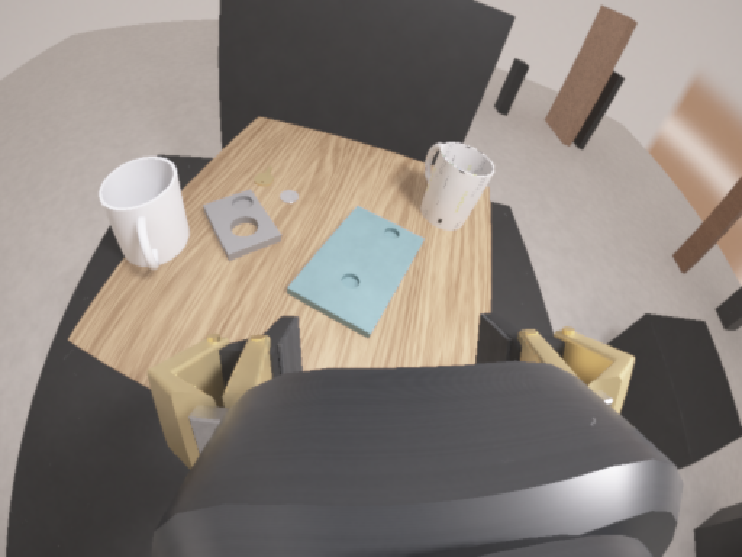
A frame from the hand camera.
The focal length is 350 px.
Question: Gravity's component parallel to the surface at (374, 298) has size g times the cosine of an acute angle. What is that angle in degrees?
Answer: 90 deg

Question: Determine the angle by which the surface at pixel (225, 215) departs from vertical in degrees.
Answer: 88 deg

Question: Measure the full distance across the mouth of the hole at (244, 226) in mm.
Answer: 34 mm

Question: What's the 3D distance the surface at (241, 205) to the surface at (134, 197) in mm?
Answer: 140 mm

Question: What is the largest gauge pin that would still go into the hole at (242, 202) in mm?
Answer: 28 mm

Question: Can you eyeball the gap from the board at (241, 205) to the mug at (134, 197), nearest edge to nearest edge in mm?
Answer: 26 mm

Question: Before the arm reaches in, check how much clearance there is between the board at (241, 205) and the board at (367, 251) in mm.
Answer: 48 mm

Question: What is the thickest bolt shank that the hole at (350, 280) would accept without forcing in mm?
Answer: 20 mm

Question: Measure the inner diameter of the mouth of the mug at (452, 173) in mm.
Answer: 71 mm

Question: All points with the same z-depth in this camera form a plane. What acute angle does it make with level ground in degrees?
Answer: 39 deg

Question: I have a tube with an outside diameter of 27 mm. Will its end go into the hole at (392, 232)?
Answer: Nope

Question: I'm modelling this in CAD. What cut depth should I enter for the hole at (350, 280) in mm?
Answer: 7 mm

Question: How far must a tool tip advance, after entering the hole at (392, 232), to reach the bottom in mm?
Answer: 7 mm

